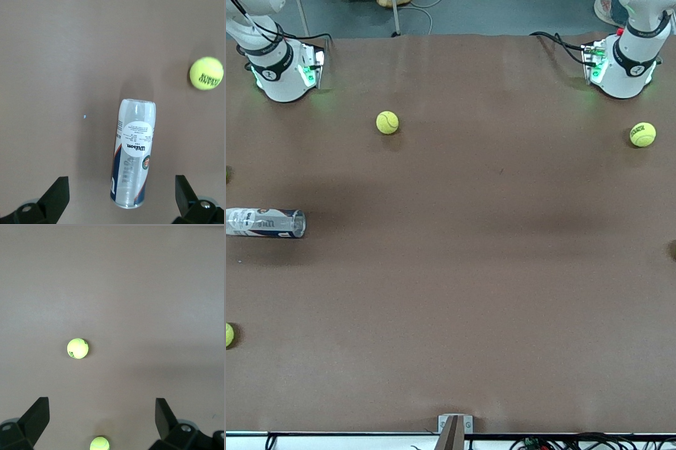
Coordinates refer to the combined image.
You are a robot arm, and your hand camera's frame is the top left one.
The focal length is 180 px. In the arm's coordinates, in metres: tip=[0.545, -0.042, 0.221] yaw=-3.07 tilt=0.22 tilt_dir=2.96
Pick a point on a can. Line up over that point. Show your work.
Can: at (133, 154)
Where the gripper would land: (104, 122)
Gap right in the picture: about 0.048 m
Gap up in the picture: about -0.050 m
Picture right, in the arm's axes = (cos(yaw), sin(yaw)) = (cos(-3.07), sin(-3.07)) = (-0.997, -0.072)
Picture up, in the arm's axes = (-sin(yaw), cos(yaw)) = (0.072, -0.997)
Move = gap right * picture right + gap up * picture up = 0.048 * (-0.997, -0.072) + (-0.050) * (0.072, -0.997) = (-0.051, 0.046) m
Goal = tip + move = (0.545, -0.042) + (-0.051, 0.046) = (0.494, 0.004) m
Length of the move = sqrt((-0.051)^2 + 0.046^2) = 0.069 m
Lined up already (within 0.02 m)? 0.069 >= 0.02, so no
